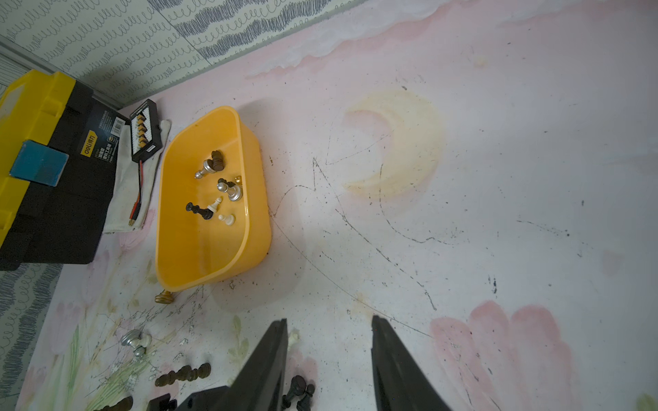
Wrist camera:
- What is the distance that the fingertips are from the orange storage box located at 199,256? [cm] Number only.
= 34.2
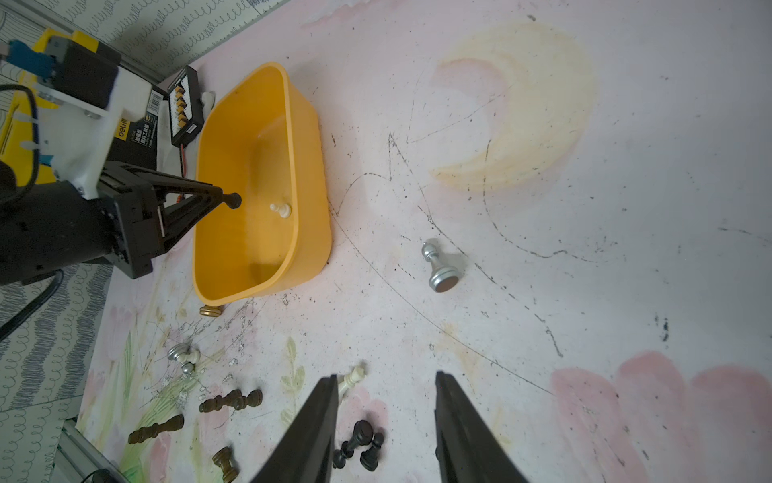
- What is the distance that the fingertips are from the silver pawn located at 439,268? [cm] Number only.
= 12.9
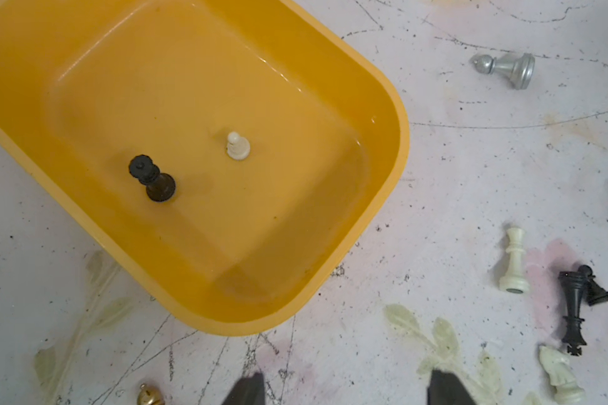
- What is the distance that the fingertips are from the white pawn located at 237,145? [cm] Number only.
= 20.8
